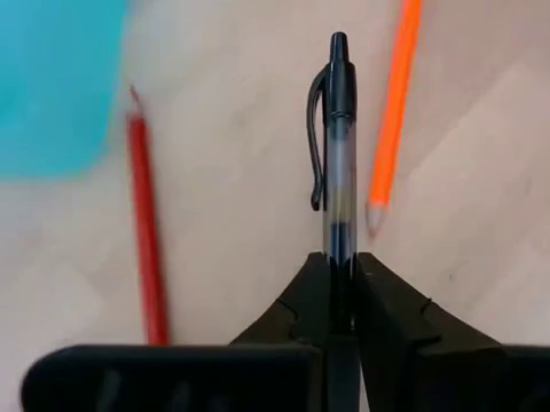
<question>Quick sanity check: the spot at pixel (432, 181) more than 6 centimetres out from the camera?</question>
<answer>Yes.</answer>
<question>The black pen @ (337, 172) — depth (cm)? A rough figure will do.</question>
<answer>10</answer>
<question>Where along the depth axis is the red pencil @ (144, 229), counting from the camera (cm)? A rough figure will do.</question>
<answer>14</answer>
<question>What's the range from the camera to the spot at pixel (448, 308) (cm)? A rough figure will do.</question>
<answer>13</answer>
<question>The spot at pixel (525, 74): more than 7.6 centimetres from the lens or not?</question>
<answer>Yes.</answer>
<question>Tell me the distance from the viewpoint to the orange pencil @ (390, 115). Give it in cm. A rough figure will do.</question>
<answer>14</answer>
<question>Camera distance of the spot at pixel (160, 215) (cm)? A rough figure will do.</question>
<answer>14</answer>
